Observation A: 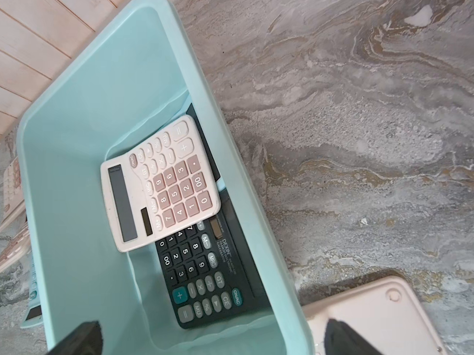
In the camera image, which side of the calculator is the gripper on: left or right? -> right
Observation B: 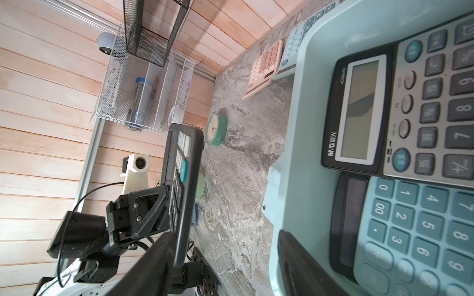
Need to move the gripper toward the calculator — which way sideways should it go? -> right
